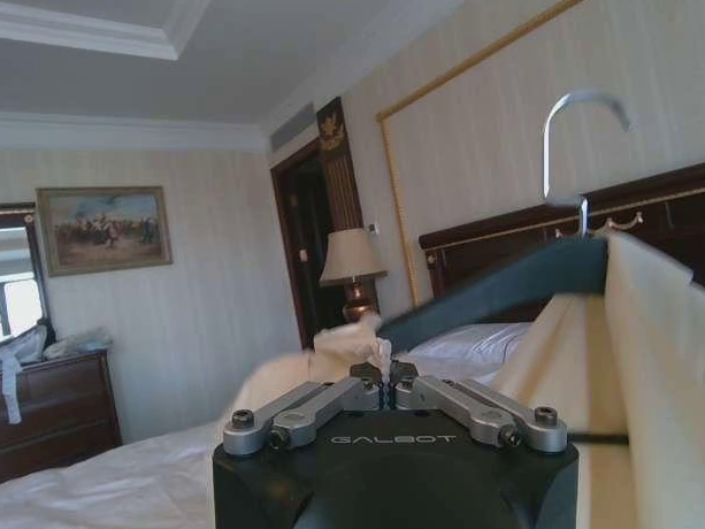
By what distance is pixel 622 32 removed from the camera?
1.70 metres

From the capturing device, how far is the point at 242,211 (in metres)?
3.90

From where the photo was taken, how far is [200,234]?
12.036 feet

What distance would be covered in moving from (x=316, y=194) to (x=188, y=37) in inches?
66.53

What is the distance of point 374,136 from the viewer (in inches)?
114.14

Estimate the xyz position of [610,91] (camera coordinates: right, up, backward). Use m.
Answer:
(1.010, 0.679, -1.759)

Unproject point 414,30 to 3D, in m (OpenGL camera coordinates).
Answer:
(0.345, 1.300, -2.505)

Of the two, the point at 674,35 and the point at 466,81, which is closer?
the point at 674,35

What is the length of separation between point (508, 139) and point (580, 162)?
0.37 metres

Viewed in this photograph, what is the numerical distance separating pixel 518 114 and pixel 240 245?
2.52 meters

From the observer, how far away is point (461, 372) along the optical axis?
153.0cm

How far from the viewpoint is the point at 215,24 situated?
247.1 centimetres

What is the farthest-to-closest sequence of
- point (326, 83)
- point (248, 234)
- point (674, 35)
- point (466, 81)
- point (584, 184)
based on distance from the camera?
point (248, 234)
point (326, 83)
point (466, 81)
point (584, 184)
point (674, 35)

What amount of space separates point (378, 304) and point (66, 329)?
2123mm

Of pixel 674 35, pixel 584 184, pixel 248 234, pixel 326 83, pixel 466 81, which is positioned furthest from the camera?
pixel 248 234

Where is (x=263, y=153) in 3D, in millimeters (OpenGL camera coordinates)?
(-795, 1000, -4085)

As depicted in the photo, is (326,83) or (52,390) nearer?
(52,390)

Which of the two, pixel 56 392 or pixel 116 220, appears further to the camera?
pixel 116 220

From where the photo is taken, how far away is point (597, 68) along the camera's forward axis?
5.855ft

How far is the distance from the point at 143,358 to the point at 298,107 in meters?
2.22

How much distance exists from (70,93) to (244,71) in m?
1.11

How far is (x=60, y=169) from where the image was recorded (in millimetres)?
3160

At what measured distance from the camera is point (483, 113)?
2.23 metres
